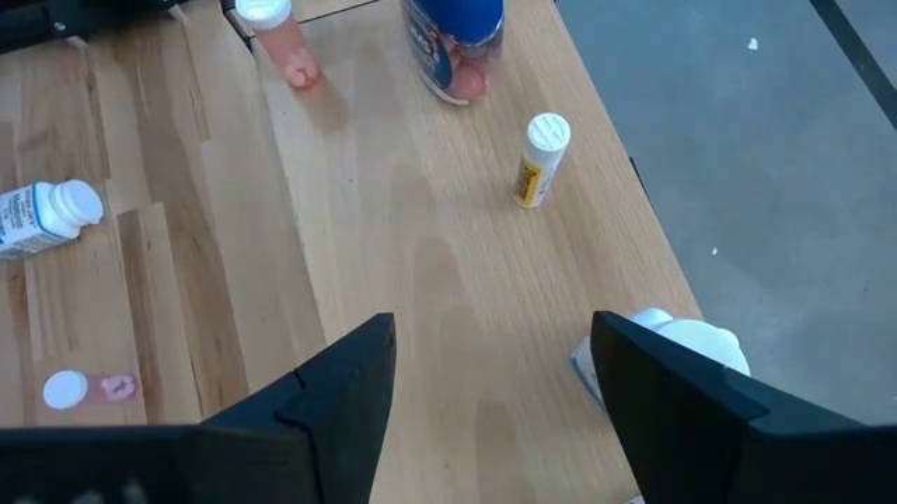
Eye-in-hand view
**If the pinkish bottle located at (x=278, y=44) and the blue-lidded jar swapped places, which one would move leftward in the picture, the blue-lidded jar or the pinkish bottle located at (x=278, y=44)?**
the blue-lidded jar

**From the camera's perspective, if the gripper moves sideways to knock the pinkish bottle located at (x=278, y=44) aside, is the gripper side closest to the pinkish bottle located at (x=278, y=44) its left or right?**
left

